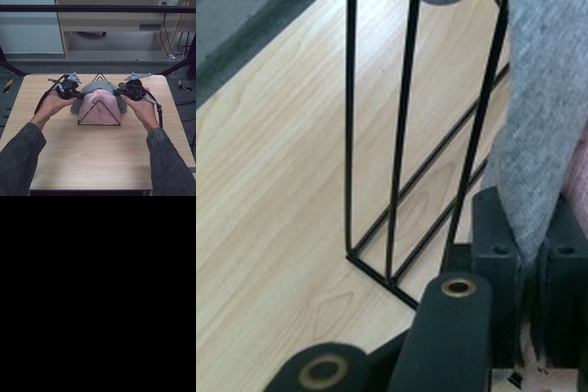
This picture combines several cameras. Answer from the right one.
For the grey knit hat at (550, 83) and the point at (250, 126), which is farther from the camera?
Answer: The point at (250, 126).
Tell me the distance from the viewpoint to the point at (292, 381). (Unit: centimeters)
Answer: About 5.7cm.
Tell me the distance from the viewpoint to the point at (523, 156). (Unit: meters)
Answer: About 0.077m.
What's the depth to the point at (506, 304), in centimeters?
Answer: About 7.5cm.
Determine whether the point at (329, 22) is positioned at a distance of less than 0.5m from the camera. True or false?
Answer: True.
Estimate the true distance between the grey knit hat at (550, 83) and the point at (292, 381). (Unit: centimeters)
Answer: About 6.3cm.
